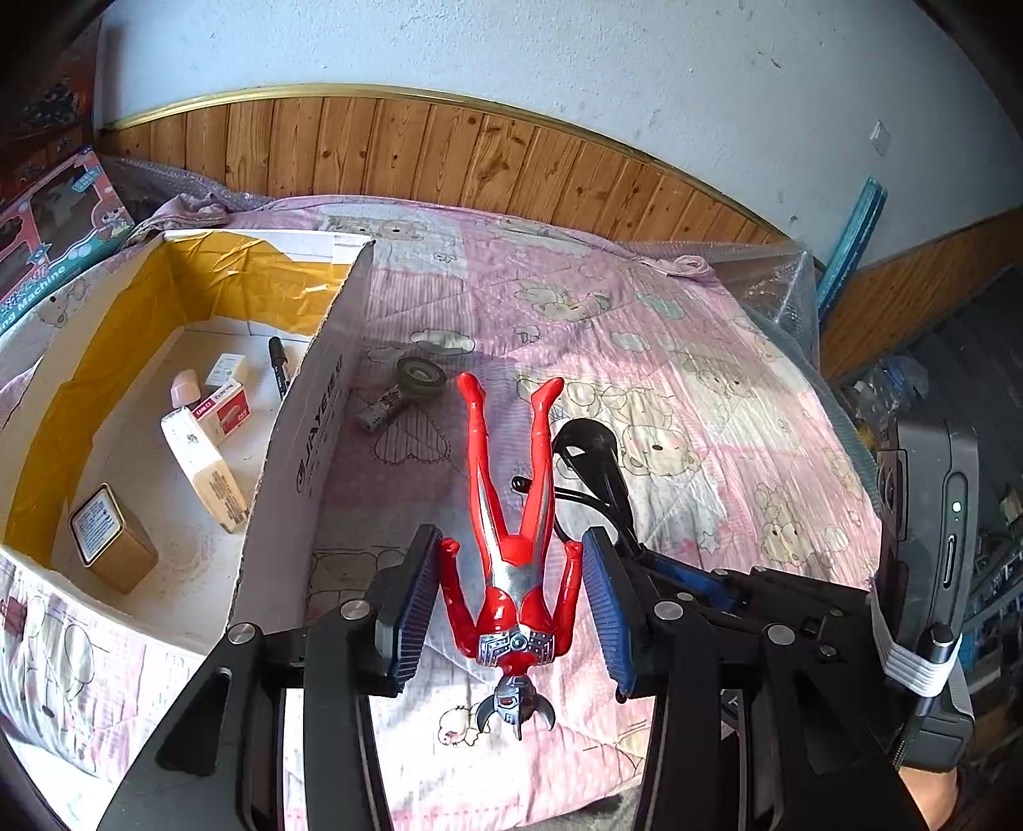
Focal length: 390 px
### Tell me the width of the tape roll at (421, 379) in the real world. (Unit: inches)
1.8 inches

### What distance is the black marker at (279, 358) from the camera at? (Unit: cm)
30.5 centimetres

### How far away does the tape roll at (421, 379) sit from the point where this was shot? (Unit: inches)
13.7 inches

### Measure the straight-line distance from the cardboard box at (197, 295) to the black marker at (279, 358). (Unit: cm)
12.5 centimetres

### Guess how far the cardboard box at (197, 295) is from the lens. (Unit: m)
0.277 metres

